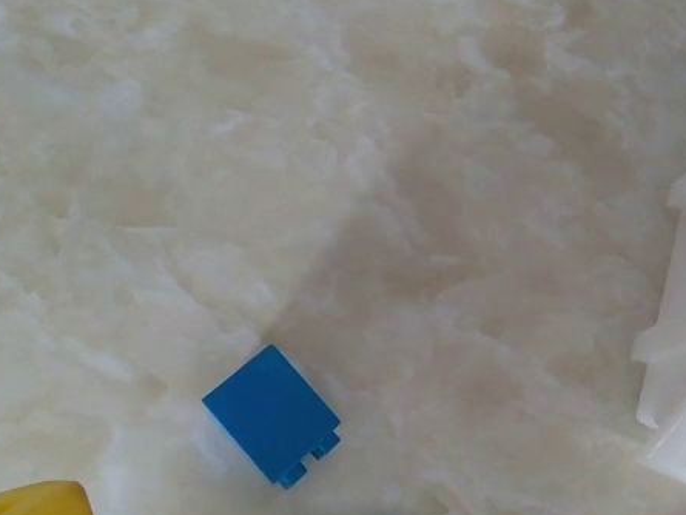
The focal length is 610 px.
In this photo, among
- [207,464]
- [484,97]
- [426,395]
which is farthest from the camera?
[484,97]

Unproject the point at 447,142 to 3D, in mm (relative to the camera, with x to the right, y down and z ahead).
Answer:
(53, -57, 305)

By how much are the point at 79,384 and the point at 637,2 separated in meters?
0.37

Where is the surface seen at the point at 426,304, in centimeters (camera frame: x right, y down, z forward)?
(3.8, 2.1, 27.0)

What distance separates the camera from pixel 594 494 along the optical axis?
9.67 inches

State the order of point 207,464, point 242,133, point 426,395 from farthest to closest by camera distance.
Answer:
point 242,133 → point 426,395 → point 207,464

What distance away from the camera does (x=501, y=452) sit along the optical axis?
0.25 m

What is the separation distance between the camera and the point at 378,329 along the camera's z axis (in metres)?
0.26

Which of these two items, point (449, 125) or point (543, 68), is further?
point (543, 68)

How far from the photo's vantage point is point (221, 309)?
0.26 meters

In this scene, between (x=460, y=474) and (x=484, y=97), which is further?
(x=484, y=97)

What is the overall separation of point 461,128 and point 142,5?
168mm

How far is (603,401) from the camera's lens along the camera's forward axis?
0.862 ft

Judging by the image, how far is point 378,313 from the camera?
0.27m

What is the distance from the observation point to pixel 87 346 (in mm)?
244

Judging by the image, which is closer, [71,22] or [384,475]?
[384,475]

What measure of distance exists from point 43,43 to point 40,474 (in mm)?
192

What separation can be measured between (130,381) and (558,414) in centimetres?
18.0

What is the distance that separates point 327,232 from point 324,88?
0.255ft

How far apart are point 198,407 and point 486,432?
0.12 metres

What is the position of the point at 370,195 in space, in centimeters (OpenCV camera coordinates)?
(1.3, -2.9, 28.7)

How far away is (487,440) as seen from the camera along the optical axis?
24.9 centimetres

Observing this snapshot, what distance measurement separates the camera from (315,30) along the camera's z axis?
12.59 inches
